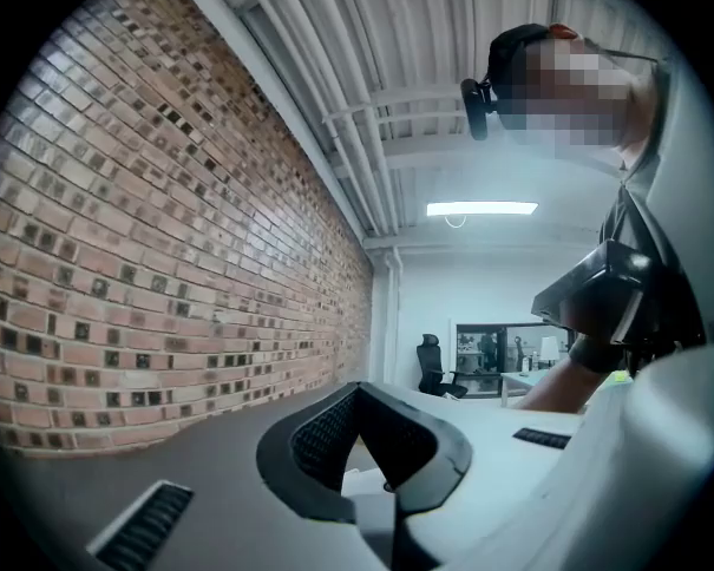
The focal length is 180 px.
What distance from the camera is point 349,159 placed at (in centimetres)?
145.2

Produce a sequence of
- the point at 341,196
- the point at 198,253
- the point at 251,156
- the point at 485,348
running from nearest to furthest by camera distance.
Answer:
the point at 198,253, the point at 251,156, the point at 341,196, the point at 485,348

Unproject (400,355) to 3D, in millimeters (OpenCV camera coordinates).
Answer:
(672, 1086, 2589)

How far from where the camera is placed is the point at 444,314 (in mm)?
2593

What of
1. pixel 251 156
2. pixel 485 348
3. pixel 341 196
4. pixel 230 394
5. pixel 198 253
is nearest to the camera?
pixel 198 253

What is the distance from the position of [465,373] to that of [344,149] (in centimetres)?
322.8

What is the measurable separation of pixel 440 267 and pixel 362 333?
5.474ft

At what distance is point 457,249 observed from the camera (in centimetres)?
234.7

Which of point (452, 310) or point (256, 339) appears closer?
point (256, 339)

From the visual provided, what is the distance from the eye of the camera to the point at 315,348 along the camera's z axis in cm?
128.1

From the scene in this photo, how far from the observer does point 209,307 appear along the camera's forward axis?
0.56 metres

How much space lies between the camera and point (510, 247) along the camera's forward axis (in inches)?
80.29

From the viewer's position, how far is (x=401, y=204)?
2.41m

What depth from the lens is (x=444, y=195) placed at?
6.714 feet

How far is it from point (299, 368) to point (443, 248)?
2.34 meters

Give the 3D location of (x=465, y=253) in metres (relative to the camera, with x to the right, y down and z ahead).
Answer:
(1.831, -0.556, 2.706)

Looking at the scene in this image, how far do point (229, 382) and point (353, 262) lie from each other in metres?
1.76

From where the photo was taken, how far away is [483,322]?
2390 millimetres

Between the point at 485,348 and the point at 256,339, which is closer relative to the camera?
the point at 256,339

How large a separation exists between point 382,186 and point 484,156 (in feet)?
3.38

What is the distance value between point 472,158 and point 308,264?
67.00 inches

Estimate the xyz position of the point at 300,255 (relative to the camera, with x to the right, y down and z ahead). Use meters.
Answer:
(-0.372, -0.198, 1.133)

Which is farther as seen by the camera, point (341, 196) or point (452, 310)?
point (452, 310)
